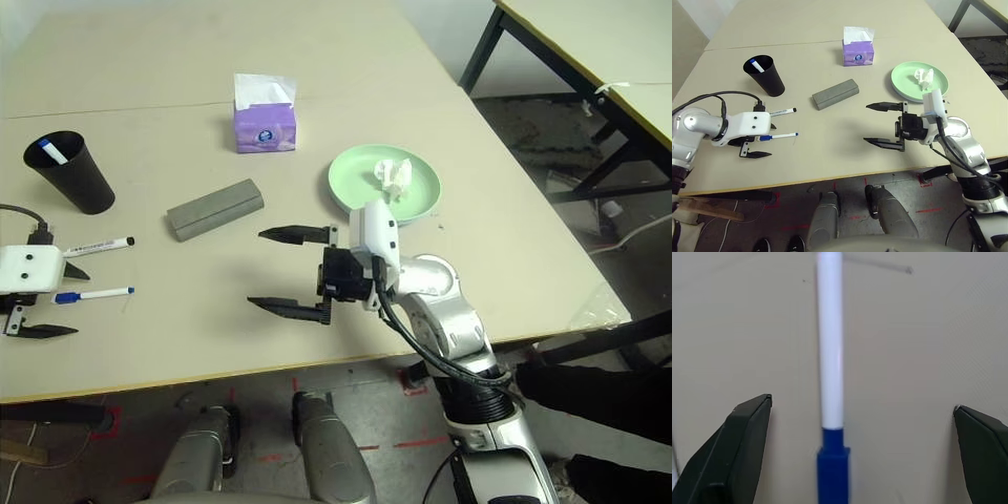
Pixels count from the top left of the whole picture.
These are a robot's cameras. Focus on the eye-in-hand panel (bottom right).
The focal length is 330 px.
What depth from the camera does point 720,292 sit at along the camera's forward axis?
0.463 feet

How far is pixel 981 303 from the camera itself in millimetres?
130

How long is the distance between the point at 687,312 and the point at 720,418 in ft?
0.162

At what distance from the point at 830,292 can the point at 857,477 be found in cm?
8.1

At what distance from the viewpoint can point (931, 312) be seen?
0.133 m

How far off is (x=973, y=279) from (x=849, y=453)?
0.088 m

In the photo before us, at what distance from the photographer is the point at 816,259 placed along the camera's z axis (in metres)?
0.136

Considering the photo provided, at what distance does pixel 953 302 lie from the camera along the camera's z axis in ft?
0.431

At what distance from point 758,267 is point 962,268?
0.083m

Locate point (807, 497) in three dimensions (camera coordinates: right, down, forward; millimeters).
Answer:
(-15, 55, 146)

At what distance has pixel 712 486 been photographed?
3.04 inches

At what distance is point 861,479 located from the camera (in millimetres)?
142

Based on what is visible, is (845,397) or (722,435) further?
(845,397)

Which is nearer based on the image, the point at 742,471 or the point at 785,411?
the point at 742,471

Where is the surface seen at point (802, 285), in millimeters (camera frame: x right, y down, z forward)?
(-16, -39, 137)

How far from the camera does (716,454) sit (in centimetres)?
8.8
